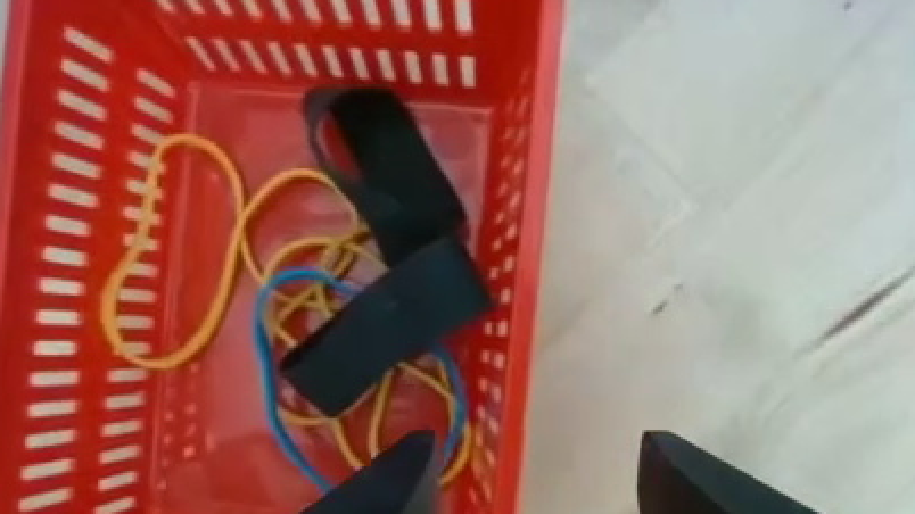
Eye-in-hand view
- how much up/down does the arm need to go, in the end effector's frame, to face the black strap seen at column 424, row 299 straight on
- It's 0.007 metres up.
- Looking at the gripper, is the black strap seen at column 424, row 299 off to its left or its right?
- That's left.
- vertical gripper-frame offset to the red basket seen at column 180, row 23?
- Target offset 0.066 metres up.
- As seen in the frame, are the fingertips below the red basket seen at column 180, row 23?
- Yes.
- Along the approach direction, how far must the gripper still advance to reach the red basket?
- The red basket is 0.097 metres ahead.
